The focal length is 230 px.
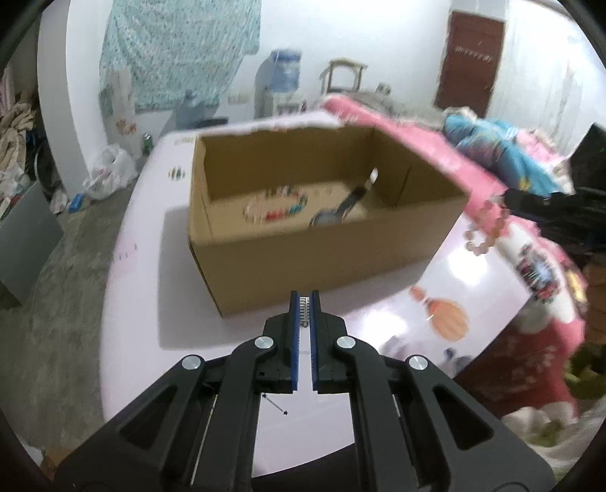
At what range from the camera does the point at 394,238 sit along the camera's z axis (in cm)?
21.5

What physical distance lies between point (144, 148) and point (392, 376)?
2.076 m

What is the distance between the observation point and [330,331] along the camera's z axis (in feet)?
0.271

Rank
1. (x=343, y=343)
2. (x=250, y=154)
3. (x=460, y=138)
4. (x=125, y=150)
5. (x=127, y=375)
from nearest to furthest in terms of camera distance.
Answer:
(x=343, y=343) → (x=127, y=375) → (x=250, y=154) → (x=460, y=138) → (x=125, y=150)

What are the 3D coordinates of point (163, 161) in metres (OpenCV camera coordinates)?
(-0.322, -0.180, 0.435)

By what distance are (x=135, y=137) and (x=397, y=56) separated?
265.0 centimetres

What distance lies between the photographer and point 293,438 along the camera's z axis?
142mm

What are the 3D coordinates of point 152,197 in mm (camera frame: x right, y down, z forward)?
(-269, -77, 341)

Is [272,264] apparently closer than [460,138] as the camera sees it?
Yes

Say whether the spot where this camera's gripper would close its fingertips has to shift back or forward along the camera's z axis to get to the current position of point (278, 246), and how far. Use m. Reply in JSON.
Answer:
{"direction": "forward", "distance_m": 0.035}

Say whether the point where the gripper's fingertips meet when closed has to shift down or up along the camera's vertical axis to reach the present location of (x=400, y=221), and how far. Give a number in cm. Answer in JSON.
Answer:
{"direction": "up", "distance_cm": 5.3}

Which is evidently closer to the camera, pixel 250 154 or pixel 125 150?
pixel 250 154

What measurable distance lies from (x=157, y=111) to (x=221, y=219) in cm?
182.7

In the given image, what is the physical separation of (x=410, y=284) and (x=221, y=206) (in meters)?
0.288

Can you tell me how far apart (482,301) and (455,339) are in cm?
8.3

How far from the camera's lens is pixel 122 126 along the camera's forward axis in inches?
46.78

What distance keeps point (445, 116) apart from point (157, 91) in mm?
1975

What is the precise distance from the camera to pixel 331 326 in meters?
0.085

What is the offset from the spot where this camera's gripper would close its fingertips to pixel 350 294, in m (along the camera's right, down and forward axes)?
(0.051, 0.024, 0.119)

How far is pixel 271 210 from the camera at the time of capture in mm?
335

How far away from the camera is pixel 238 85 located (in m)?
1.568

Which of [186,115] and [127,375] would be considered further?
[186,115]

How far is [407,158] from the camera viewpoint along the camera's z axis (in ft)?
1.015

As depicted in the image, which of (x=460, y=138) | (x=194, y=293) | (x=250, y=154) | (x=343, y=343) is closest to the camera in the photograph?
(x=343, y=343)

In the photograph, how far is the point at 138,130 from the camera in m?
1.398

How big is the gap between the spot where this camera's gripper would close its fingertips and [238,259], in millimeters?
60

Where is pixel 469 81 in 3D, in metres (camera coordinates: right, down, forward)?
(1.962, -1.906, 1.733)
